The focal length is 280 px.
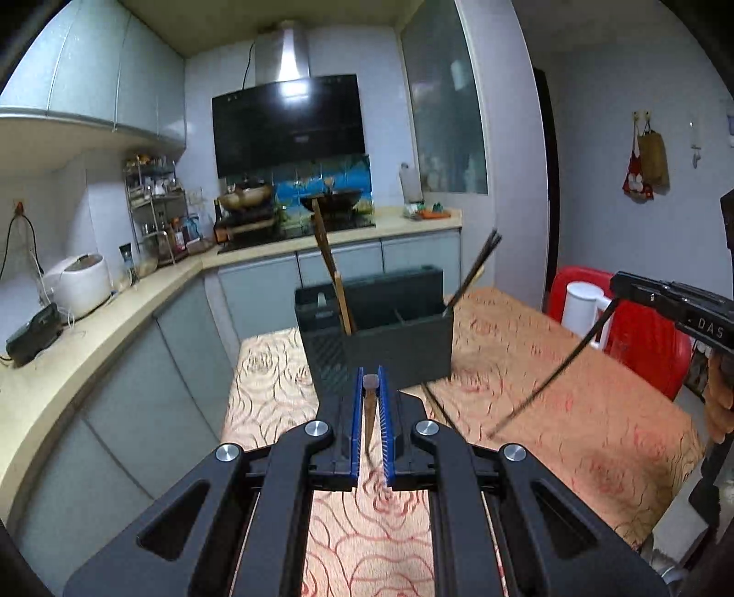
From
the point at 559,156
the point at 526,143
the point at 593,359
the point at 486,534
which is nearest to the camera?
the point at 486,534

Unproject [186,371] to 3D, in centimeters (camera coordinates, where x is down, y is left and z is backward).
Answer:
(23.3, 63.1, -82.9)

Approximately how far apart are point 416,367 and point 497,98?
104.7 cm

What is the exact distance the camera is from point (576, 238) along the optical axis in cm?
180.8

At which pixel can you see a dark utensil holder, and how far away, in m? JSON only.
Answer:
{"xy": [376, 340], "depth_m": 0.366}

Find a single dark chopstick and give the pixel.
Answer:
(369,413)

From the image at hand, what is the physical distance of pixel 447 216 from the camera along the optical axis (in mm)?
1278

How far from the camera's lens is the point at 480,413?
343 mm

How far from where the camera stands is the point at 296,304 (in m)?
0.356

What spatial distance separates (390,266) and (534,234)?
2.168 feet

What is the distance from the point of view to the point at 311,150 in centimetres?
138.0

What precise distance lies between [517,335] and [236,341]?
1.198m

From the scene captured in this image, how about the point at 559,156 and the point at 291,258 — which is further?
the point at 559,156

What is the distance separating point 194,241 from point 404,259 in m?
1.078

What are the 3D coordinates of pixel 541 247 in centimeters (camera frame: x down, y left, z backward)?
(-24.8, -76.1, -104.6)

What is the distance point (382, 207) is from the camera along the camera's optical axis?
5.575 feet

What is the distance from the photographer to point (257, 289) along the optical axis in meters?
1.179

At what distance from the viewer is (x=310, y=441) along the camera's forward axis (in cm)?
7.4

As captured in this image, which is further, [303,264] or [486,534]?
[303,264]
